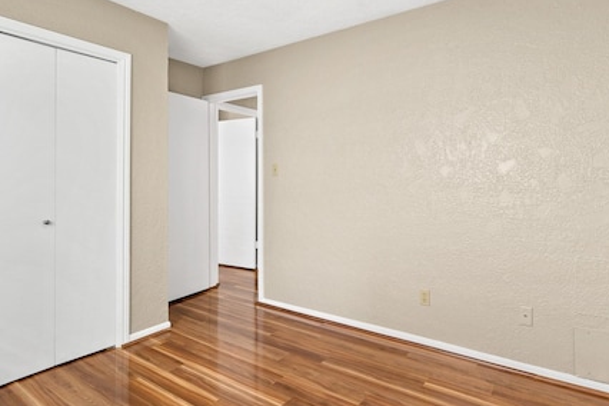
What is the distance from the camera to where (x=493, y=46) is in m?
2.40

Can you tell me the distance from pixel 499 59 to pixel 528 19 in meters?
0.28

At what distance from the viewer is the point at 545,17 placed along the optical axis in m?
2.20

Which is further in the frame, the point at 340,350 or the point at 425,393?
the point at 340,350

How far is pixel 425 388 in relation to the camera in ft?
7.33

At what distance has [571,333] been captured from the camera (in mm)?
2207

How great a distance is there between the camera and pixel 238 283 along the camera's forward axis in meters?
4.63

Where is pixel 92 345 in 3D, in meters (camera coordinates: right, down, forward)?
(-1.53, 1.02, 2.77)

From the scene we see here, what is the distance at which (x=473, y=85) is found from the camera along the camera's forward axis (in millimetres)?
2492

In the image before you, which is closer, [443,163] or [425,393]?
[425,393]

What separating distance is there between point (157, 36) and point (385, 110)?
1.99m

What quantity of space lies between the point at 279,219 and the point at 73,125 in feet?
6.20

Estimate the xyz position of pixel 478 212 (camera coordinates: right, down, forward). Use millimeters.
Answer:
(1235, 59, 2519)

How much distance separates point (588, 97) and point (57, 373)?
12.4 feet

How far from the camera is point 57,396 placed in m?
2.24

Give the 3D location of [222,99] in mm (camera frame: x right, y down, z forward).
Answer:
(-920, -1192, 4134)

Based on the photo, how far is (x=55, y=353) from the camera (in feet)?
8.47

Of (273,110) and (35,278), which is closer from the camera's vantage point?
(35,278)

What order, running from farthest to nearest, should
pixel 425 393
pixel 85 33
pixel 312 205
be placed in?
pixel 312 205 → pixel 85 33 → pixel 425 393

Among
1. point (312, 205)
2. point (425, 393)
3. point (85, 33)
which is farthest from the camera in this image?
point (312, 205)

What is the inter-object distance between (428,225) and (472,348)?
92 centimetres

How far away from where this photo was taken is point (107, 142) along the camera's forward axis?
9.13ft

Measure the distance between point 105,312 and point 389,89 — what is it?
110 inches
